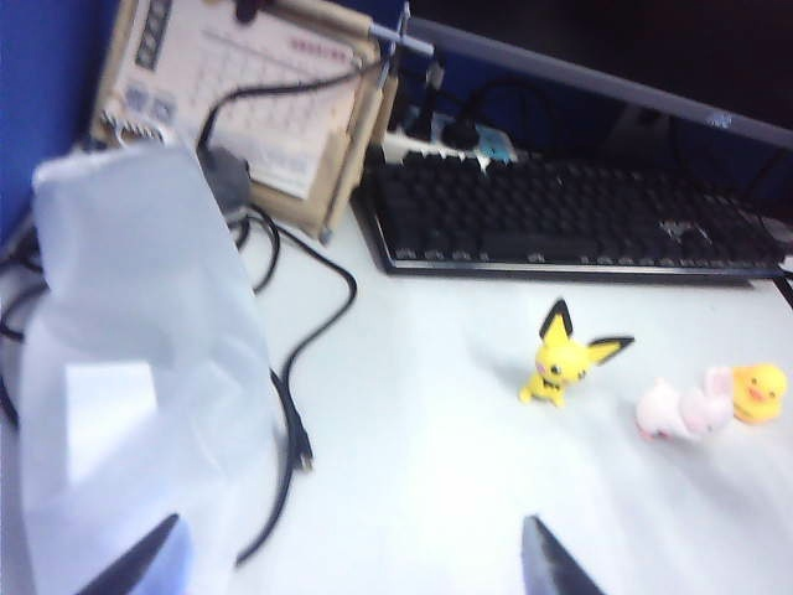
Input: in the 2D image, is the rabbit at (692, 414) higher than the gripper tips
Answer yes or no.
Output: Yes.
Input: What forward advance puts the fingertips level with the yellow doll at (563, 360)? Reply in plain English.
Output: The axial distance from the jaws to the yellow doll at (563, 360) is 22.3 centimetres.
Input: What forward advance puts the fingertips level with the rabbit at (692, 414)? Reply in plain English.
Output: The axial distance from the jaws to the rabbit at (692, 414) is 21.0 centimetres.
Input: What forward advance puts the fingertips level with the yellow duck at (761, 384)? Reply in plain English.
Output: The axial distance from the jaws to the yellow duck at (761, 384) is 26.8 centimetres.
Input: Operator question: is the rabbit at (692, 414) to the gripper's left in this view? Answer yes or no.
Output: no
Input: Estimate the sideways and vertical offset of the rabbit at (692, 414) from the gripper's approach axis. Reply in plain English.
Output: The alignment correction needed for the rabbit at (692, 414) in the gripper's own frame is 18.4 centimetres right and 15.4 centimetres down.
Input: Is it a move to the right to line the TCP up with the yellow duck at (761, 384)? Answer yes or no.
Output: yes
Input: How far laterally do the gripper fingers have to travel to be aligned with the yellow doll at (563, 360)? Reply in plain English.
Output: The lateral offset of the yellow doll at (563, 360) from the gripper fingertips is 10.4 centimetres right.
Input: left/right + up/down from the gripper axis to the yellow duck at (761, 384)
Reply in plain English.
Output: In gripper coordinates, pointing the fingers straight at the yellow duck at (761, 384) calls for a shift of 26.5 centimetres right and 17.5 centimetres down.
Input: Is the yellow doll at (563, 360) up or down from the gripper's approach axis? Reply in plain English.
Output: To aim directly at the yellow doll at (563, 360), the end effector must shift, in its own frame, down.
